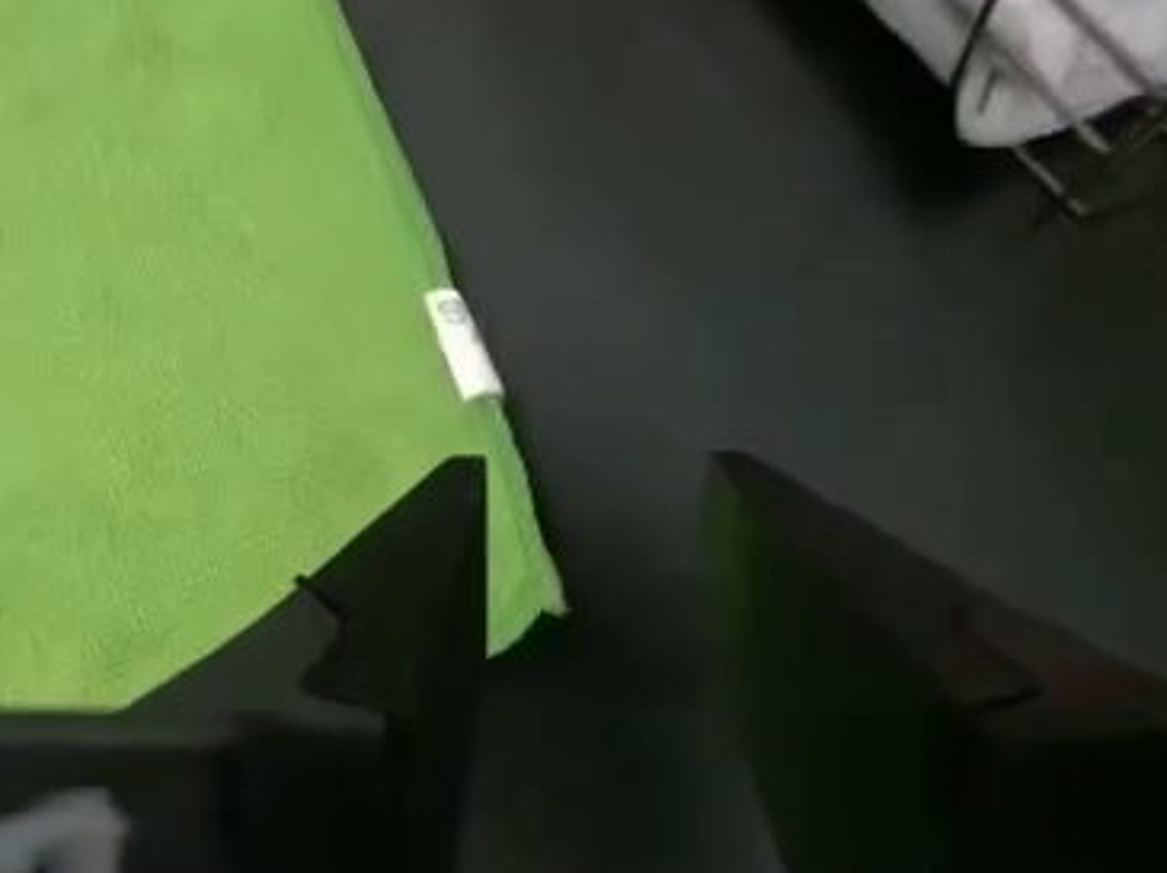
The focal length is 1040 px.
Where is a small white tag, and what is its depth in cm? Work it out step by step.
Location: (465, 340)
Endpoints: (439, 288), (483, 398)
Apparent span = √((483 − 439)² + (398 − 288)²) = 118 px
Physical span ≈ 2.4 cm
Distance from the camera = focal length × physical span ÷ apparent span = 1040 × 2.4 ÷ 118 = 21.2 cm
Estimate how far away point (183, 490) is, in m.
0.207
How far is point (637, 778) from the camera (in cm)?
18.6
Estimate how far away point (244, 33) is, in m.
0.231
